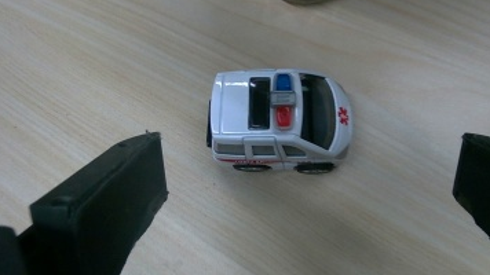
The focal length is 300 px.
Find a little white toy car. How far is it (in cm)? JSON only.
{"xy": [280, 112], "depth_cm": 10.8}
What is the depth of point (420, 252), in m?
0.13
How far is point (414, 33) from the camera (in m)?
0.16
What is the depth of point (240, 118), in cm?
11.0
